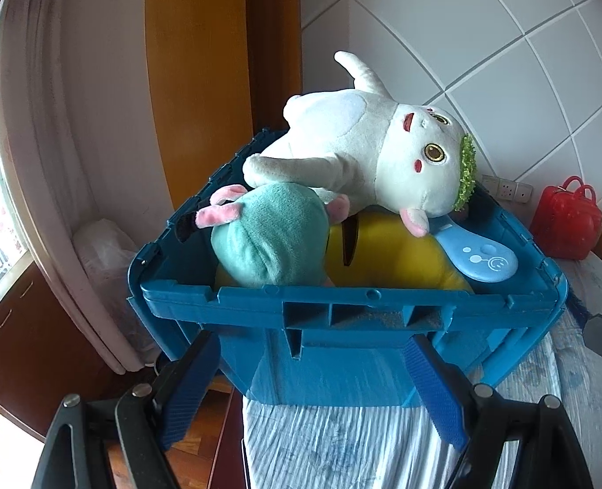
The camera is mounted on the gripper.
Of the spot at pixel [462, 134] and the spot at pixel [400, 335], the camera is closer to the spot at pixel [400, 335].
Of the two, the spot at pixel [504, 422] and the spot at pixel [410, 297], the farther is the spot at pixel [410, 297].
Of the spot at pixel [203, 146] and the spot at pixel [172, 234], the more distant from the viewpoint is the spot at pixel [203, 146].
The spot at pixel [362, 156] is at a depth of 243 millimeters.
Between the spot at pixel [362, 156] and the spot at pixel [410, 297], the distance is 138 millimeters.
